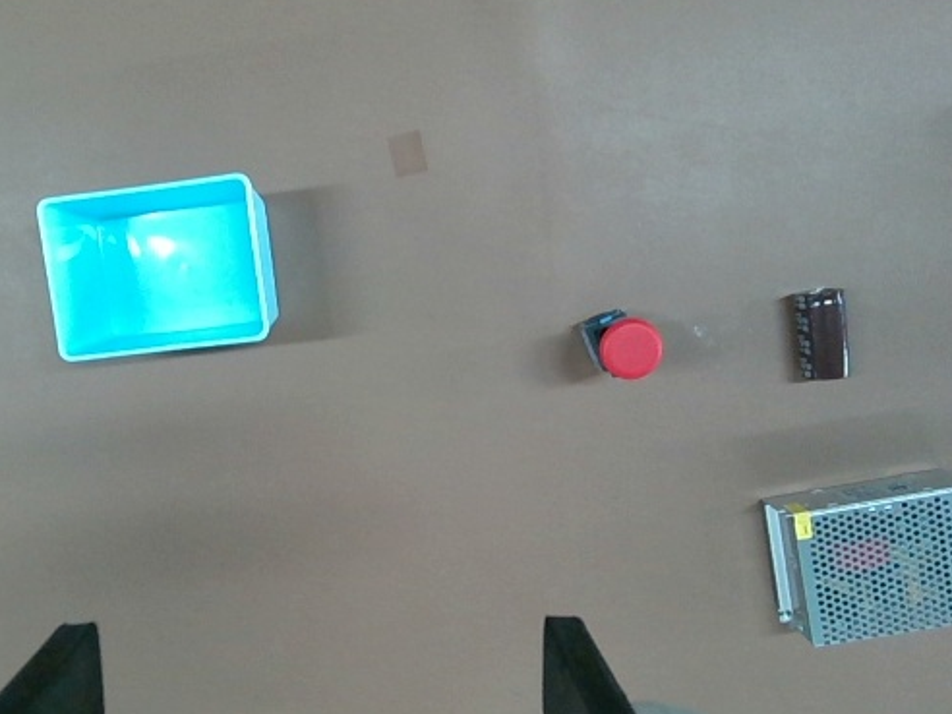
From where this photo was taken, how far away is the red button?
46.9 cm.

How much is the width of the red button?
3.8 cm.

